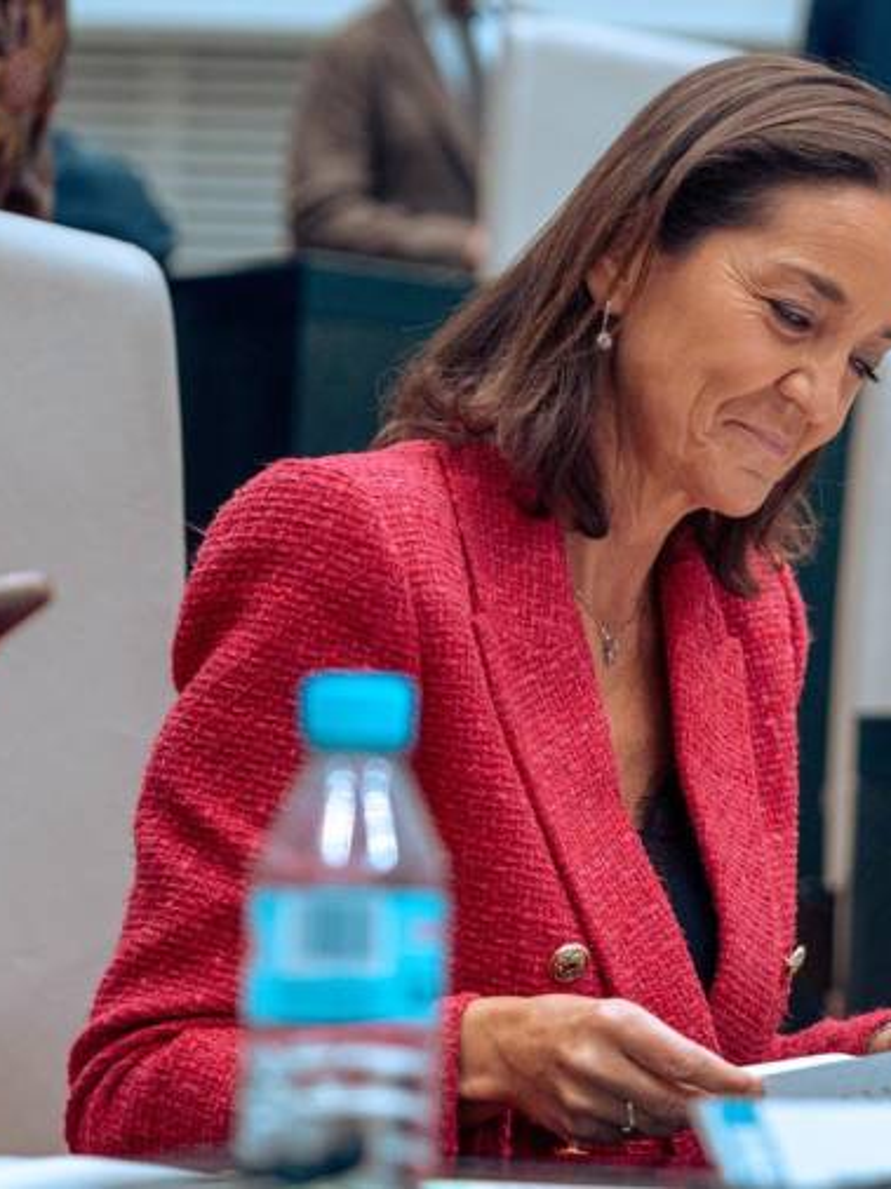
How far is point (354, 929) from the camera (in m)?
1.814
